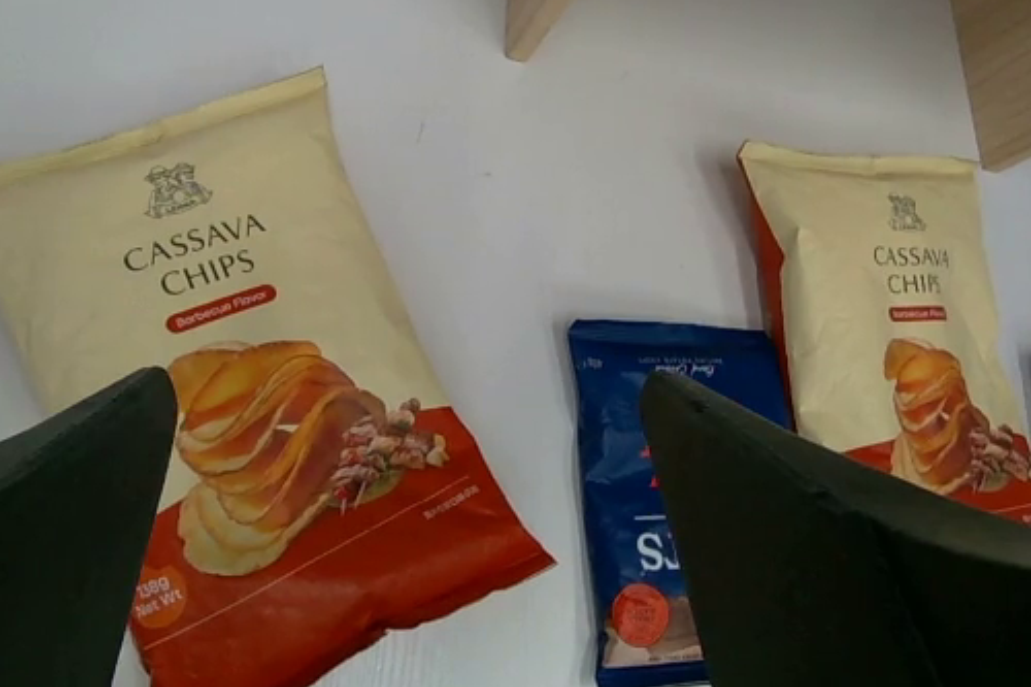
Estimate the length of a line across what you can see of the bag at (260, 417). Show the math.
True size ≈ 26.3 cm
Edge pixels: (153, 125), (348, 657)
Size in pixels = √((348 − 153)² + (657 − 125)²) = 567 px
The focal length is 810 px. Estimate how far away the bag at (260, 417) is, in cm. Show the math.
Depth = focal length × true size / size in pixels = 810 × 26.3 / 567 = 37.6 cm
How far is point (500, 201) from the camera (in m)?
0.476
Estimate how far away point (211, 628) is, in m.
0.322
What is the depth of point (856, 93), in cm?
58.7
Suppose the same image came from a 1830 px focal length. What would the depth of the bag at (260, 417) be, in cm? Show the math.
Depth = focal length × true size / size in pixels = 1830 × 26.3 / 567 = 84.9 cm
